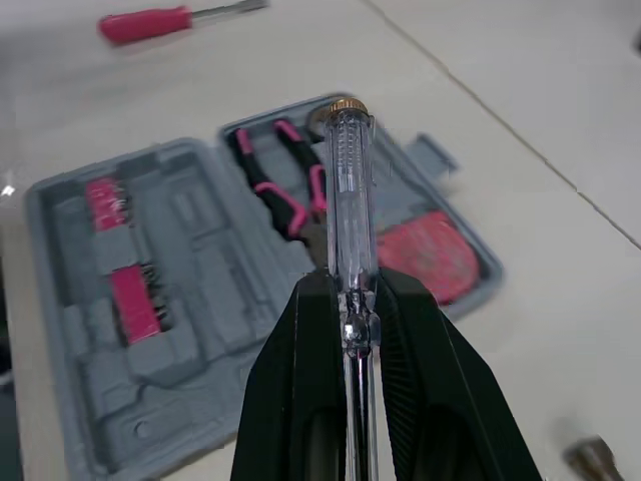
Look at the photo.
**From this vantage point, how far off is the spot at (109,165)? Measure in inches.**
10.5 in

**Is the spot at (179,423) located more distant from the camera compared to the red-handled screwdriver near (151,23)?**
No

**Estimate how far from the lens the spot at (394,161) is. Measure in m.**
0.278 m

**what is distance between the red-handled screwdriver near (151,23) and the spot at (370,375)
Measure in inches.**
16.6 in

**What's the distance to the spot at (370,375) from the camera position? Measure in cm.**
9.0 cm

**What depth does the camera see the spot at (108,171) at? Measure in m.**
0.266 m

